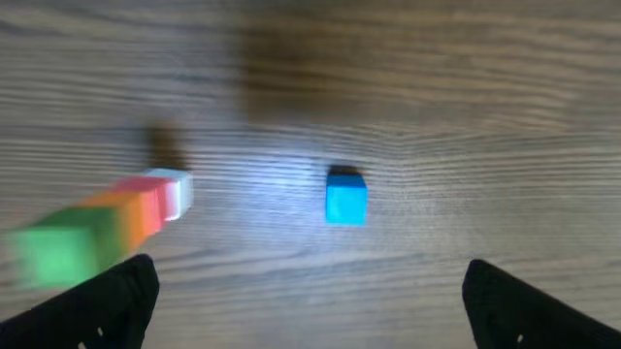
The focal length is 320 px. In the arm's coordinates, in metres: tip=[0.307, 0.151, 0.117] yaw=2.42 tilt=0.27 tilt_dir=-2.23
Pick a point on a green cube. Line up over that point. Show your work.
Green cube: pixel (70, 247)
Where the gripper would land: (315, 178)
Offset right in the image ≈ -0.097 m
Offset up in the image ≈ -0.006 m
Image right, in the arm's axes = (cos(yaw), sin(yaw)) = (cos(2.42), sin(2.42)) = (-0.751, 0.661)
Image up, in the arm's axes = (-sin(yaw), cos(yaw)) = (-0.661, -0.751)
Move = offset right × image right + offset up × image up = -0.097 × (-0.751, 0.661) + (-0.006) × (-0.661, -0.751) = (0.077, -0.060) m
New position = tip + move = (0.307, 0.151) + (0.077, -0.060) = (0.384, 0.091) m
Length of the move = √(0.077² + (-0.060)²) = 0.098 m
Lined up before moving (within 0.02 m)? 0.098 ≥ 0.02, so no
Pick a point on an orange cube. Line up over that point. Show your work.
Orange cube: pixel (126, 202)
Where the gripper would land: (315, 178)
Offset right in the image ≈ -0.093 m
Offset up in the image ≈ 0.002 m
Image right, in the arm's axes = (cos(yaw), sin(yaw)) = (cos(2.42), sin(2.42)) = (-0.751, 0.661)
Image up, in the arm's axes = (-sin(yaw), cos(yaw)) = (-0.661, -0.751)
Move = offset right × image right + offset up × image up = -0.093 × (-0.751, 0.661) + 0.002 × (-0.661, -0.751) = (0.069, -0.063) m
New position = tip + move = (0.307, 0.151) + (0.069, -0.063) = (0.376, 0.088) m
Length of the move = √(0.069² + (-0.063)²) = 0.093 m
Lined up before moving (within 0.02 m)? 0.093 ≥ 0.02, so no
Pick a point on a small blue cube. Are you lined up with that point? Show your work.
Small blue cube: pixel (345, 188)
Where the gripper would land: (315, 178)
Offset right in the image ≈ 0.020 m
Offset up in the image ≈ 0.000 m
Image right, in the arm's axes = (cos(yaw), sin(yaw)) = (cos(2.42), sin(2.42)) = (-0.751, 0.661)
Image up, in the arm's axes = (-sin(yaw), cos(yaw)) = (-0.661, -0.751)
Move = offset right × image right + offset up × image up = 0.020 × (-0.751, 0.661) + 0.000 × (-0.661, -0.751) = (-0.015, 0.013) m
New position = tip + move = (0.307, 0.151) + (-0.015, 0.013) = (0.292, 0.164) m
Length of the move = √((-0.015)² + 0.013²) = 0.01985 m
Lined up (within 0.02 m)? 0.01985 < 0.02, so yes
